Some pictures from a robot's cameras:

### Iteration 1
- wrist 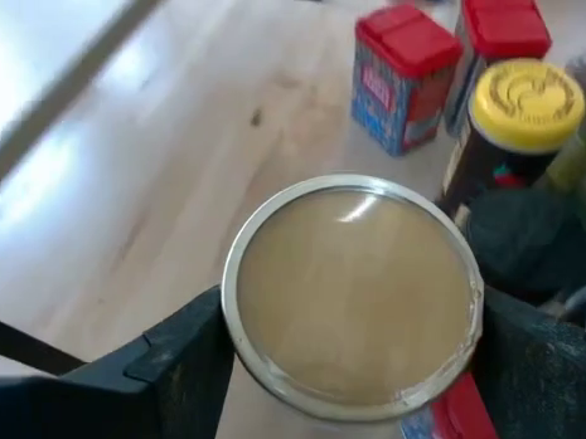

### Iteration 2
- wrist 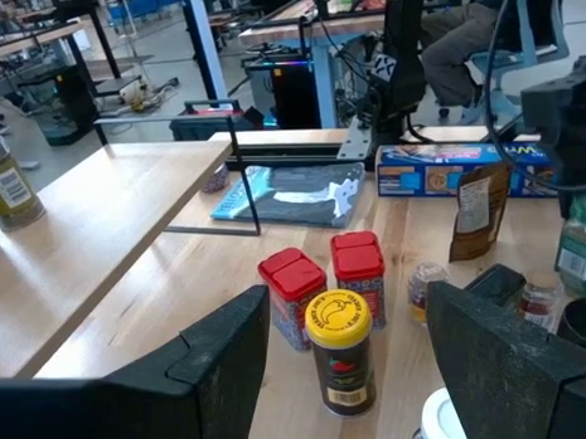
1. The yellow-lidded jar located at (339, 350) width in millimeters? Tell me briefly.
About 42 millimetres across.
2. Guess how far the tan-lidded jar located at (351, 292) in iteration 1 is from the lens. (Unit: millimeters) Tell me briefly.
It's about 94 millimetres away.
